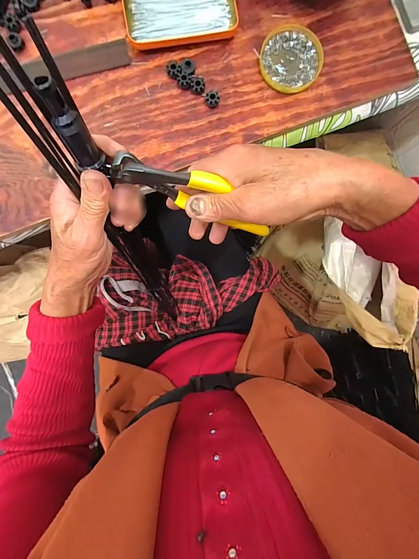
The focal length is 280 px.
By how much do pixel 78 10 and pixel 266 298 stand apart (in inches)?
19.84

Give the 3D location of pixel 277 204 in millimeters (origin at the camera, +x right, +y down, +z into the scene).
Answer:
(48, -52, 196)

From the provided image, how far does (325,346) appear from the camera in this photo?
1.133 m

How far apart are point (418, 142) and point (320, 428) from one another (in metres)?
0.803

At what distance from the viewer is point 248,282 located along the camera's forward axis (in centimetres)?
50.2

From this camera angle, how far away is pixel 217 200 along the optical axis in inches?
8.80

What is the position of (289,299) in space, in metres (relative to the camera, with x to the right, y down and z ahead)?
(0.311, 0.077, 1.084)

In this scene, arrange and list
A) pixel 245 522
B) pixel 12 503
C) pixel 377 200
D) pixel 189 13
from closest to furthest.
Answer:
pixel 245 522 → pixel 377 200 → pixel 12 503 → pixel 189 13

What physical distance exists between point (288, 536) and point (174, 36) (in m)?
0.512

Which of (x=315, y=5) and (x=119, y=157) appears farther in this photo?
(x=315, y=5)

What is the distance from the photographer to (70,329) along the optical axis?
0.279m

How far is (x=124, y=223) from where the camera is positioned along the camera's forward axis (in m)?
0.266

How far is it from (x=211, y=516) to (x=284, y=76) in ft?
1.587

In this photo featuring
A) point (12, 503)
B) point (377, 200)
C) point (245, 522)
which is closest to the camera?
point (245, 522)

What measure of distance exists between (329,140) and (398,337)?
0.461 meters

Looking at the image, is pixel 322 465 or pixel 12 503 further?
pixel 12 503

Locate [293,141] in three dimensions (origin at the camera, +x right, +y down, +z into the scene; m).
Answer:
(0.126, -0.207, 0.421)

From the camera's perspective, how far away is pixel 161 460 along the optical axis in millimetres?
198

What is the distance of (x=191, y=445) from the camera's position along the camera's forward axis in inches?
8.97

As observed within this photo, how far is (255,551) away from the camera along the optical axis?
0.147 m

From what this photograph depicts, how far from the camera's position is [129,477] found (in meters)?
0.181

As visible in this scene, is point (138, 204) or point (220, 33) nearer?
point (138, 204)
